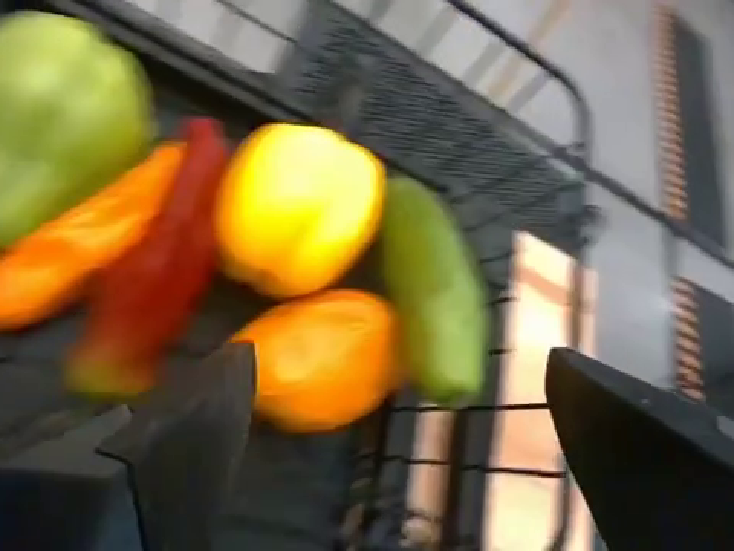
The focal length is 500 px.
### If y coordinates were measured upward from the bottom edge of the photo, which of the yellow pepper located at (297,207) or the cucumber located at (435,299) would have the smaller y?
The cucumber

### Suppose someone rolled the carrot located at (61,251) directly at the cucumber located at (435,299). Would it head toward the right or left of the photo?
Right

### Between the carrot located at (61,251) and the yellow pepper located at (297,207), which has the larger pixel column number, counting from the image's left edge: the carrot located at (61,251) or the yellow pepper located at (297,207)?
The yellow pepper

